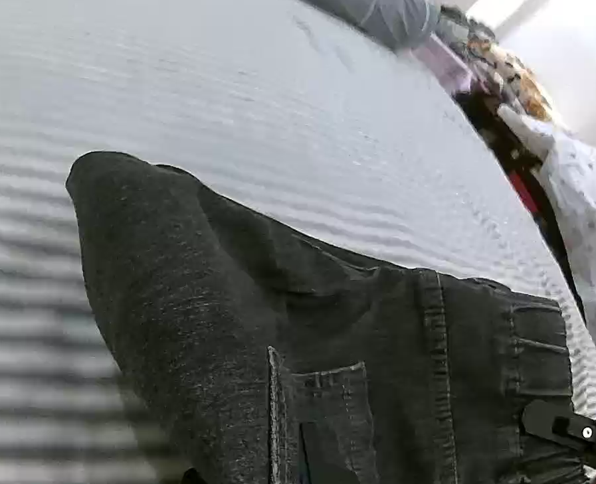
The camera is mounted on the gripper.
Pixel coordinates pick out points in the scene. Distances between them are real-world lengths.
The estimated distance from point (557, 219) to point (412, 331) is 66 inches.
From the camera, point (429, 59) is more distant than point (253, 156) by 72 inches.
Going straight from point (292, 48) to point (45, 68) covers 16 inches.
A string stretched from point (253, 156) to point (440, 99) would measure 35 inches.
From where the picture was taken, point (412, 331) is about 7 inches away.
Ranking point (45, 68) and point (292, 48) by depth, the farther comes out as point (292, 48).
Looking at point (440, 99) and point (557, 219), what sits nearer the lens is point (440, 99).
